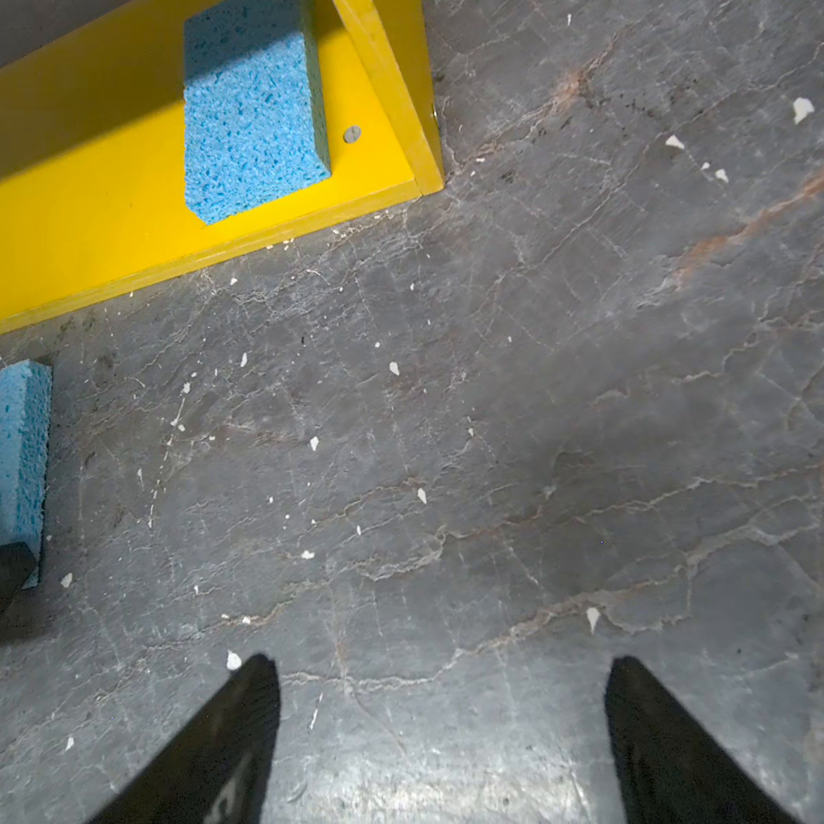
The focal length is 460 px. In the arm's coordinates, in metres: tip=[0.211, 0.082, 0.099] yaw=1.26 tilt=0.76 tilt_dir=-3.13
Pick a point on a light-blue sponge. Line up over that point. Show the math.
Light-blue sponge: pixel (255, 115)
Spot straight below the gripper: (506, 611)
Gap right in the image ≈ -0.114 m
Gap up in the image ≈ 0.221 m
Image right, in the arm's axes = (cos(yaw), sin(yaw)) = (cos(1.26), sin(1.26)) = (0.306, 0.952)
Image up, in the arm's axes = (-sin(yaw), cos(yaw)) = (-0.952, 0.306)
Move = gap right · image right + gap up · image up = -0.114 · (0.306, 0.952) + 0.221 · (-0.952, 0.306) = (-0.245, -0.041) m
New position = tip + move = (0.211, 0.082) + (-0.245, -0.041) = (-0.034, 0.041) m
Distance to move = √((-0.245)² + (-0.041)²) = 0.248 m
Lined up to begin with (within 0.02 m)? 0.248 ≥ 0.02, so no
